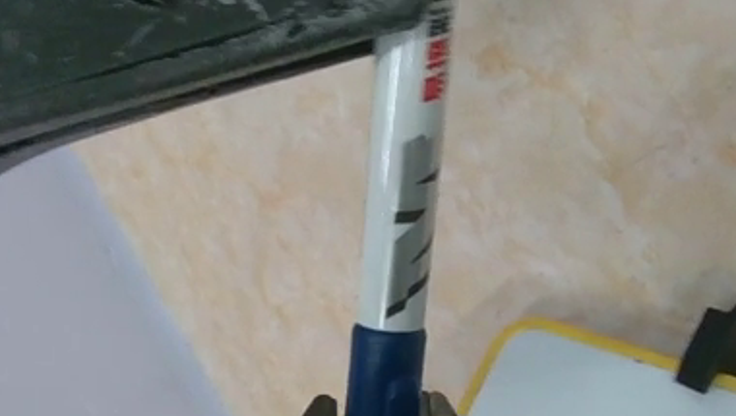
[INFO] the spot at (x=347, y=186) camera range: 19 in
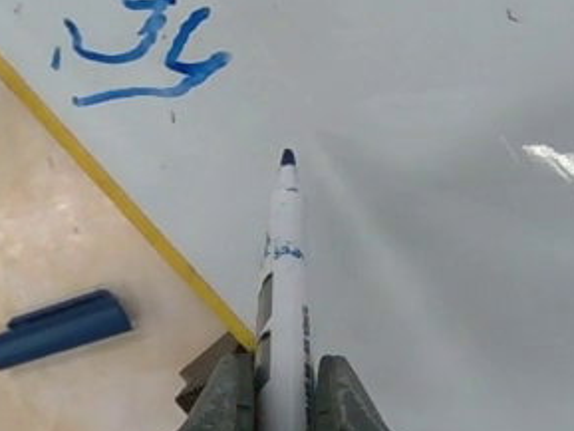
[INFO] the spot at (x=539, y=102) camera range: 6 in
